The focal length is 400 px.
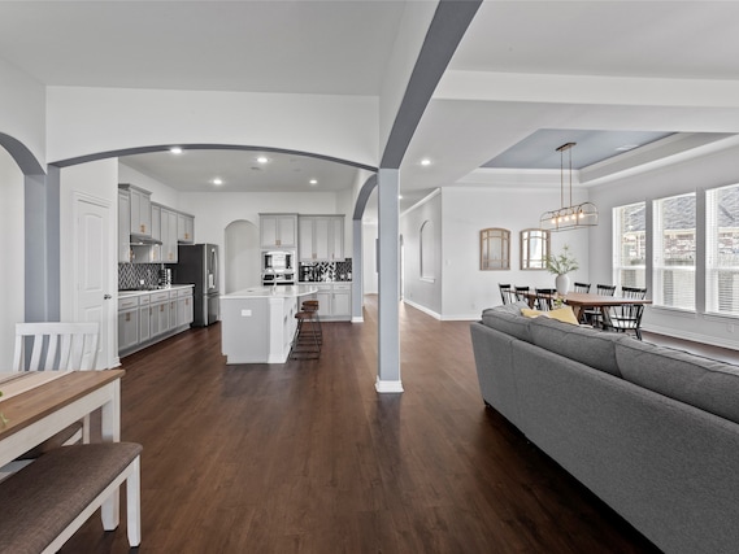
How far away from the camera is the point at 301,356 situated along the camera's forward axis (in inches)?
218

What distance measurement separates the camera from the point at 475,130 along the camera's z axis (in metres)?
4.65

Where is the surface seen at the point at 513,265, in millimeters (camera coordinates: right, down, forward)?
(3153, -255, 8742)

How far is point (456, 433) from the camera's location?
2971 millimetres

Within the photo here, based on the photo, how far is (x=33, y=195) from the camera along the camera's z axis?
398cm

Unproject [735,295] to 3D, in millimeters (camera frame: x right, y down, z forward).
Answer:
(5146, 256, 5603)

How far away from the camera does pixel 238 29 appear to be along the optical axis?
2.97 meters

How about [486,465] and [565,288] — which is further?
[565,288]

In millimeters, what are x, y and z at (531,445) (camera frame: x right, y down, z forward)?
(1117, 1162, 2750)

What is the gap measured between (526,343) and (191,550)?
2.24 meters

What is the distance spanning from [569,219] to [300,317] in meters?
4.42

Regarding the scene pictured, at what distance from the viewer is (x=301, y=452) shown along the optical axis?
2733 mm

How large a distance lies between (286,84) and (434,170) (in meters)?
3.39

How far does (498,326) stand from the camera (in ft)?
10.5

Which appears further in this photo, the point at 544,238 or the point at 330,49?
the point at 544,238

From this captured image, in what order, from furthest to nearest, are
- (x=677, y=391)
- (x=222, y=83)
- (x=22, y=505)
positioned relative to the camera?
(x=222, y=83), (x=677, y=391), (x=22, y=505)

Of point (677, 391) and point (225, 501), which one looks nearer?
point (677, 391)

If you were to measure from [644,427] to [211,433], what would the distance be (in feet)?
9.05

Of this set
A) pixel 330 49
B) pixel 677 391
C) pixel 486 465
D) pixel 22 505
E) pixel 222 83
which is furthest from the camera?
pixel 222 83

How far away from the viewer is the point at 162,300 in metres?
6.65

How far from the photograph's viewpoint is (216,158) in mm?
6384

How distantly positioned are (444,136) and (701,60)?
8.12 ft

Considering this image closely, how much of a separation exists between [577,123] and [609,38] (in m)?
1.35
